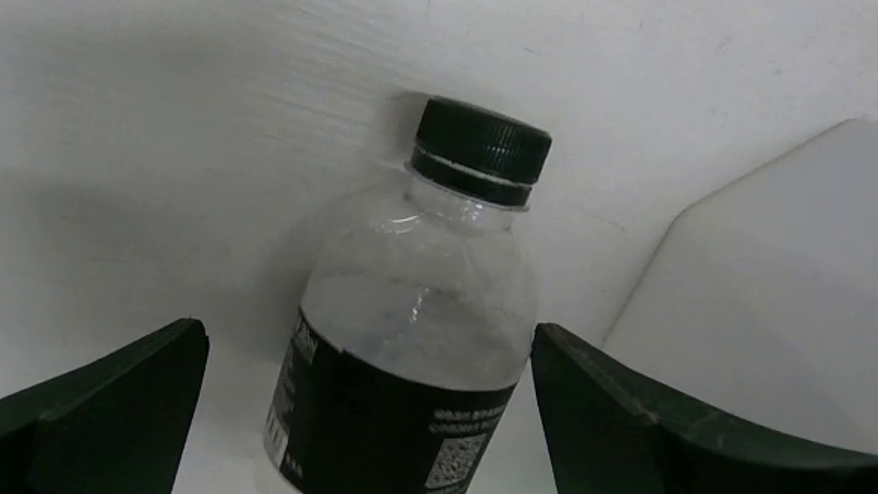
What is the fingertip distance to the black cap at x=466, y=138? 5.4 cm
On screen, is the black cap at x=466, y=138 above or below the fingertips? above
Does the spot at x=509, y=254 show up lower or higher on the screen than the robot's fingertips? higher
